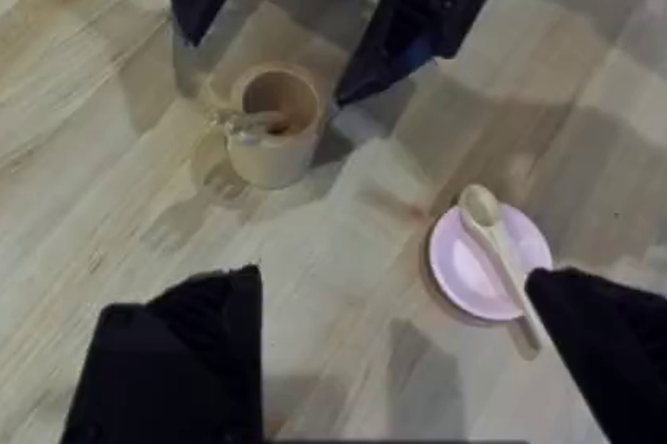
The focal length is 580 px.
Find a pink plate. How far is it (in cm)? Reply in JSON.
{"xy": [465, 273], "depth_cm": 37.2}
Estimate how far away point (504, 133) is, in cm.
41.4
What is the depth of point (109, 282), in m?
0.353
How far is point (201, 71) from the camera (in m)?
0.408
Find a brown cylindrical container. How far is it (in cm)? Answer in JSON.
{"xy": [273, 154], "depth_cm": 33.9}
